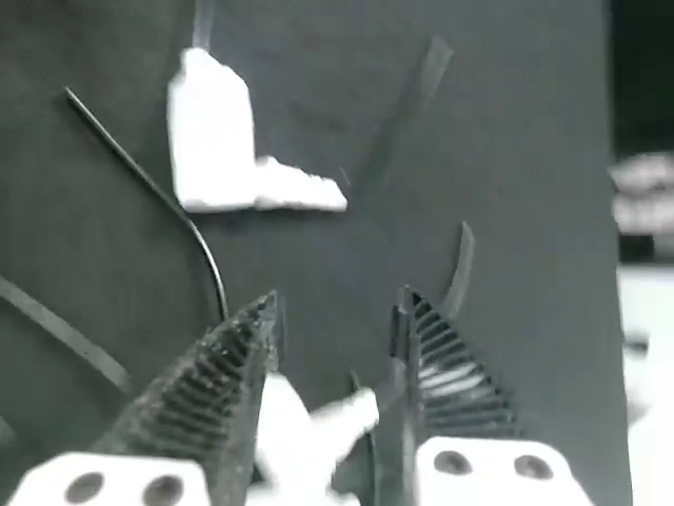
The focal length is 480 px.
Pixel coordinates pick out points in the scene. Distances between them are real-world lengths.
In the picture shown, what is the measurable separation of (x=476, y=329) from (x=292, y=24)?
0.662 feet

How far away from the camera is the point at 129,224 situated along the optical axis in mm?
183

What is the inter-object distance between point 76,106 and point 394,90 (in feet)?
0.506

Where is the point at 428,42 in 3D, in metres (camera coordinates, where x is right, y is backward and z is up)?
(0.054, -0.269, 0.114)

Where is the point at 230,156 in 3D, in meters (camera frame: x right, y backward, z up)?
(-0.040, -0.191, 0.035)

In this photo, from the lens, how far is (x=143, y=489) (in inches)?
2.78

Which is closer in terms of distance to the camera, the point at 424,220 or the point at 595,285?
the point at 424,220

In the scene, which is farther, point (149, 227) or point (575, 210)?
point (575, 210)

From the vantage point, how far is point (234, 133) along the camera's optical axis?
0.191 meters

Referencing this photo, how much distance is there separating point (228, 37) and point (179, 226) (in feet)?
0.271

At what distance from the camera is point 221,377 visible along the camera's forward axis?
0.321 ft

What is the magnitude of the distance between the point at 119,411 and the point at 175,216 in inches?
3.04

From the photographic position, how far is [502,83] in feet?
1.008

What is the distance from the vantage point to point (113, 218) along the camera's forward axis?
0.590 ft

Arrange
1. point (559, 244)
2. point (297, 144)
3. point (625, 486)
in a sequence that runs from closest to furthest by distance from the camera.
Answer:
1. point (297, 144)
2. point (559, 244)
3. point (625, 486)

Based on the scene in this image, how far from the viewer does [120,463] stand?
75 millimetres

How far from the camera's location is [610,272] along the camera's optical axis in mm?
385

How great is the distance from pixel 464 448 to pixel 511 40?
0.986 ft

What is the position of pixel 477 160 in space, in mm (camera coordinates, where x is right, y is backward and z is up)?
(90, -294, 52)

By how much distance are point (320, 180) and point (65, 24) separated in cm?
11.7

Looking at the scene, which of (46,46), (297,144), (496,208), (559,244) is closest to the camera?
(46,46)

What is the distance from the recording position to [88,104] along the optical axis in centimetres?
17.4

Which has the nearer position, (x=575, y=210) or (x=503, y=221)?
(x=503, y=221)
